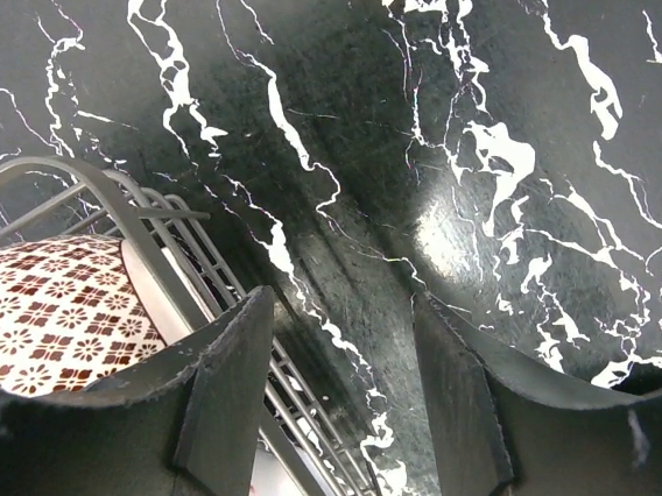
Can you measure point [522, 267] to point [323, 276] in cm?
10.6
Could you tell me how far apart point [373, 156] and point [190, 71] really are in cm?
10.1
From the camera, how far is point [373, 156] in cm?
23.1
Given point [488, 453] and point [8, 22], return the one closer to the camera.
point [488, 453]
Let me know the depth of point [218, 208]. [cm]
24.4
